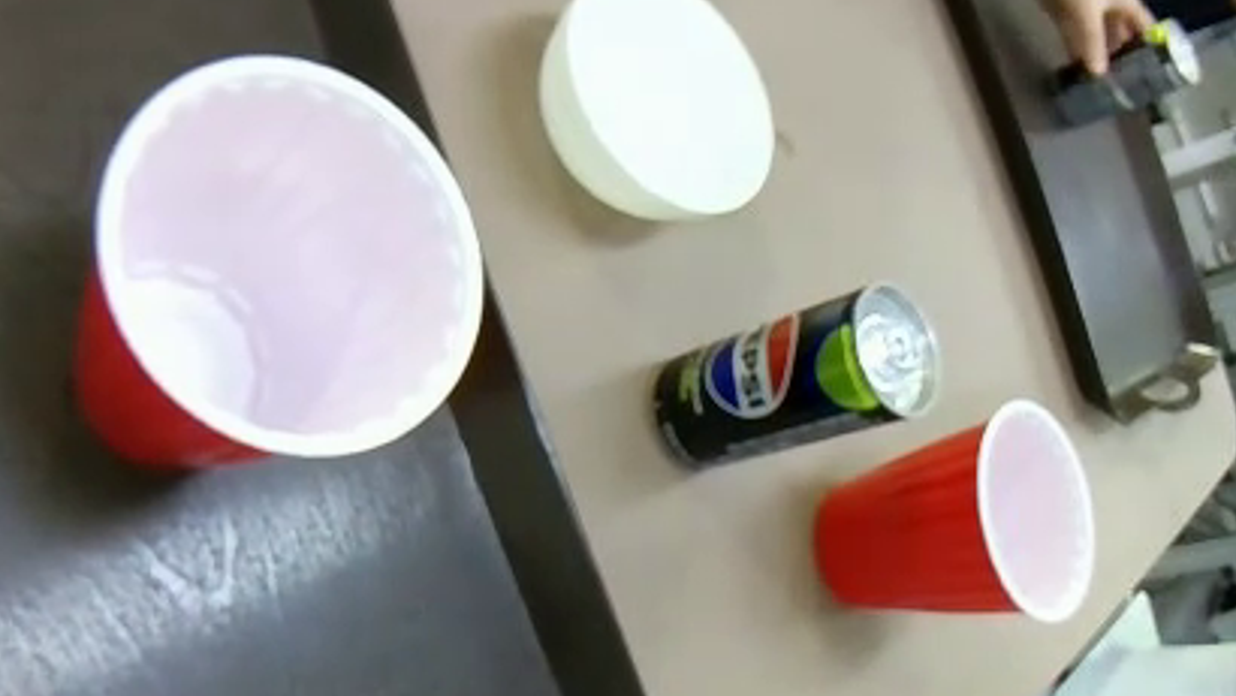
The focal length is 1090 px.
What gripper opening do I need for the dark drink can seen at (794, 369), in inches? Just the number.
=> 1.9
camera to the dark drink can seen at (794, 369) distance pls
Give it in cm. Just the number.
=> 41.0
